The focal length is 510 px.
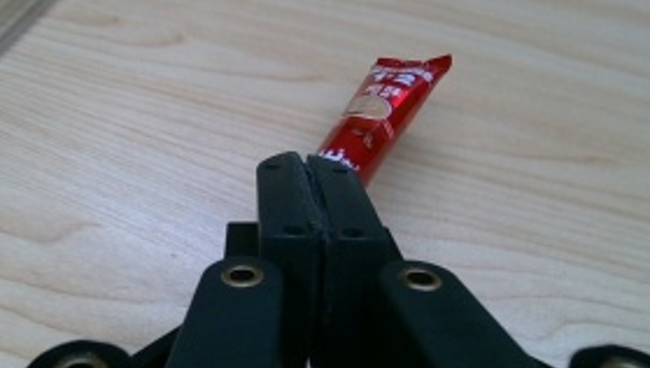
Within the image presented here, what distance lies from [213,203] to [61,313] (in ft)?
0.193

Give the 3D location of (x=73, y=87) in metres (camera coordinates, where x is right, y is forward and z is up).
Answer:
(-0.102, 0.194, 0.039)

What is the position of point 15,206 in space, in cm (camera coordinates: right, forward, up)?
(-10.6, 16.0, -0.8)

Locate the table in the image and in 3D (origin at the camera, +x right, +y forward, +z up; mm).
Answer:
[581, 136], at (98, 209, 19)

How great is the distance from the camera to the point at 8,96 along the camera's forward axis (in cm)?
18.7

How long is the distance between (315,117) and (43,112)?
107mm

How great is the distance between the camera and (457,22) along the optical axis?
0.800ft

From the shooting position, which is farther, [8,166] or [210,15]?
[210,15]

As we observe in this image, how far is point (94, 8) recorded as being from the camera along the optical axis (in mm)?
222

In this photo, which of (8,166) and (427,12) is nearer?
(8,166)

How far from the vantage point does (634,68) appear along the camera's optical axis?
0.236 m

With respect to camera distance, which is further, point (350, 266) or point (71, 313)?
point (71, 313)

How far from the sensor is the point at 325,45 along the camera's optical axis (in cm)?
22.4

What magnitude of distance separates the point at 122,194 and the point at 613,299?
163 mm

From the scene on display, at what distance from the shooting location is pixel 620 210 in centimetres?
19.1

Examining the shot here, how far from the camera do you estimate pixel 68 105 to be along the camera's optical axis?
0.616 ft

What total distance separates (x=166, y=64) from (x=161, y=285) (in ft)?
0.330

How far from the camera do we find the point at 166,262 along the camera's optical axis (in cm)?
15.6
